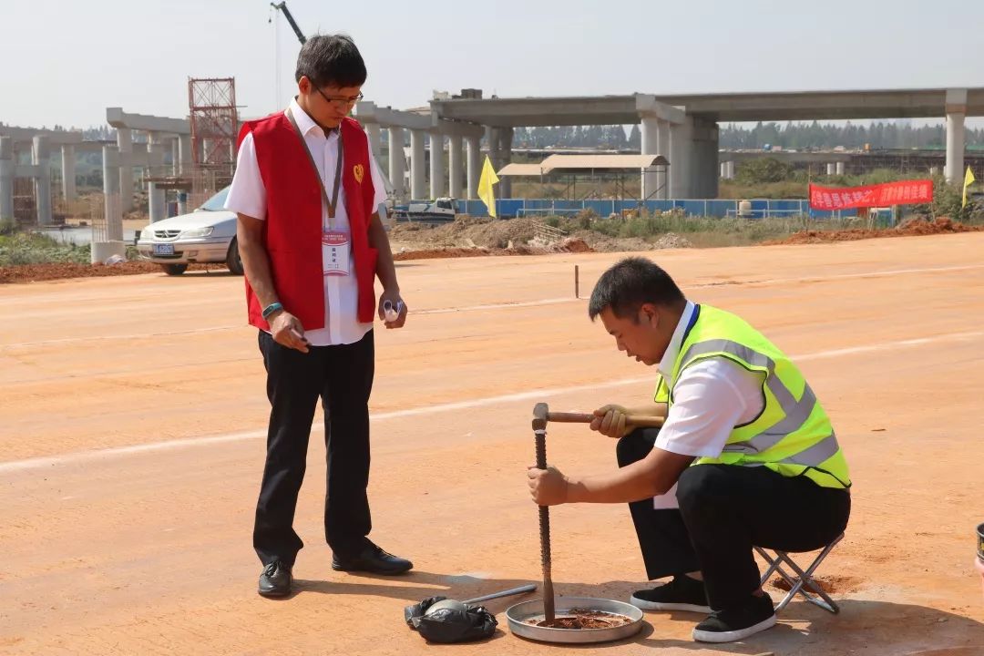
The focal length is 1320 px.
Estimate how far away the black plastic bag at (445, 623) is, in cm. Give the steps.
Endpoints: (405, 620), (497, 620)
Actual size ≈ 32.7 cm
Apparent size = 497 - 405 = 92 px
Distance = focal length * actual size / apparent size = 1320 * 32.7 / 92 = 469.2 cm
